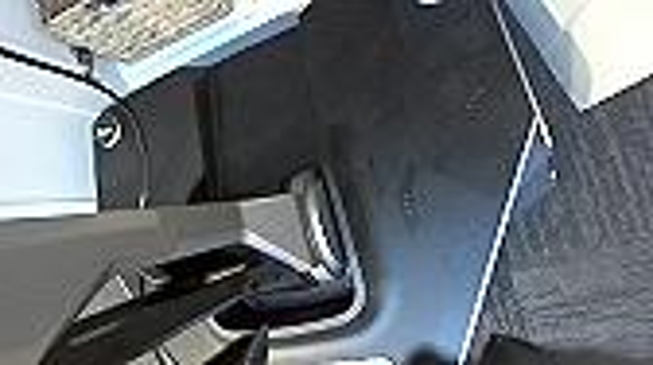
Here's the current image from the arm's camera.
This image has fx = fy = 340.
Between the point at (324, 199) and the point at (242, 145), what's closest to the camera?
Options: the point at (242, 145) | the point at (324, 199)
the point at (324, 199)
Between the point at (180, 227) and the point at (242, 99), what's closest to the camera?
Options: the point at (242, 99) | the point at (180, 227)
the point at (180, 227)
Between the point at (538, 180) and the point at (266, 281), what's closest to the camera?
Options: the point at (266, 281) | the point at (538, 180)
the point at (266, 281)
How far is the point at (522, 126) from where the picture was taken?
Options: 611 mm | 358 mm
358 mm
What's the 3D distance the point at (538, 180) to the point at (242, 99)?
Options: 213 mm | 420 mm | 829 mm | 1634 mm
420 mm
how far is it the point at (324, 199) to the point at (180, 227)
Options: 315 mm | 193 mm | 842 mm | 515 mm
193 mm
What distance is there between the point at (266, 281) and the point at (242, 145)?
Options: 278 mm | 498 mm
278 mm
